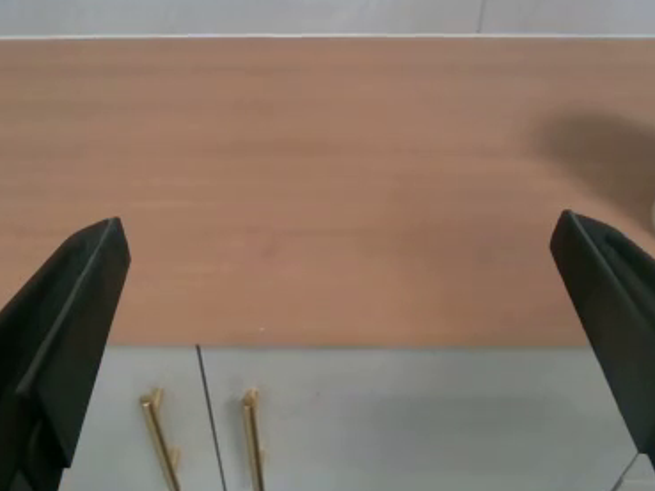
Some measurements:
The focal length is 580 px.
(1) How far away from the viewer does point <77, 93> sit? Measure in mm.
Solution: 724
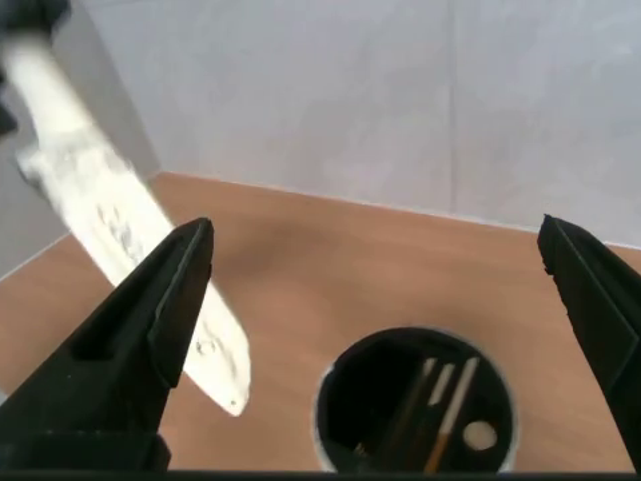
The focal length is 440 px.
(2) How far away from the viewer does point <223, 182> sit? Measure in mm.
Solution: 1121
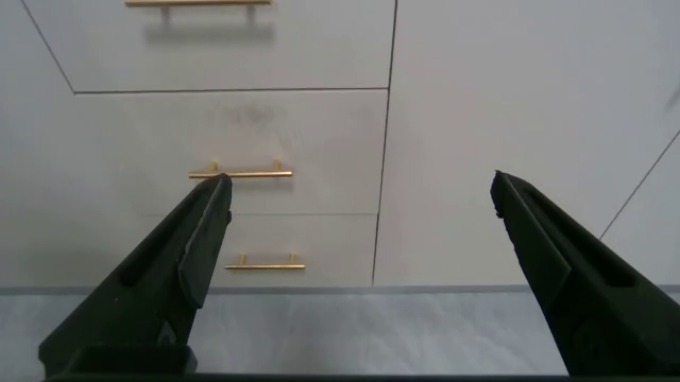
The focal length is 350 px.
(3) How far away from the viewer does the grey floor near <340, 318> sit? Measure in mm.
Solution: 778
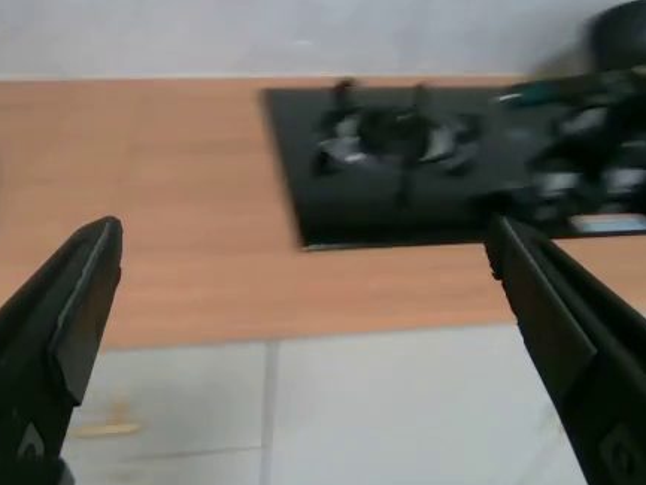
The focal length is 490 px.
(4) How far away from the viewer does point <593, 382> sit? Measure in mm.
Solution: 91
